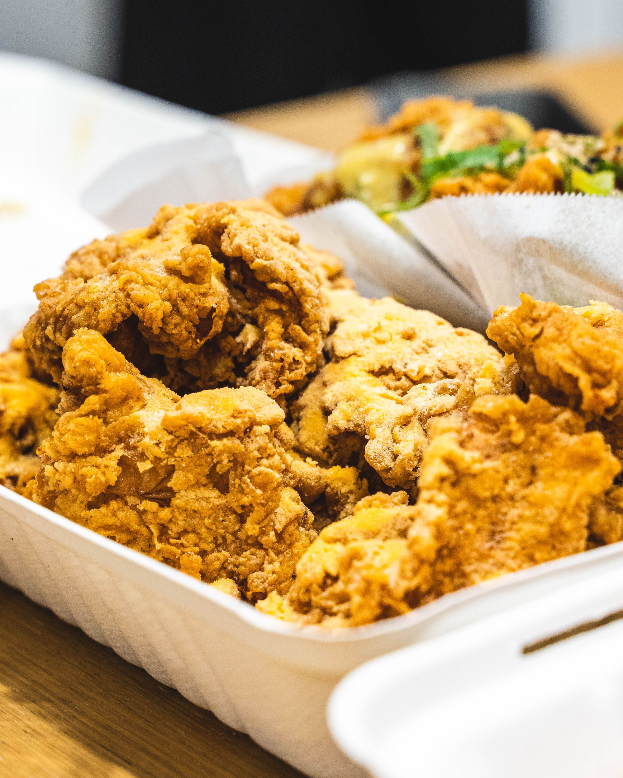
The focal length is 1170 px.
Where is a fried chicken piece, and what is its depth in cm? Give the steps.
Position in the image: (195, 298)
Edge pixels: (39, 296), (324, 300)
Span in the image = √((324 - 39)² + (300 - 296)²) = 285 px
Actual span ≈ 7.5 cm
Depth = focal length × actual span / span in the image = 1170 × 7.5 / 285 = 30.8 cm
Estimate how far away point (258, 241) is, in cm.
30.8
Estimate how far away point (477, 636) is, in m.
0.241
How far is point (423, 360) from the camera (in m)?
0.311
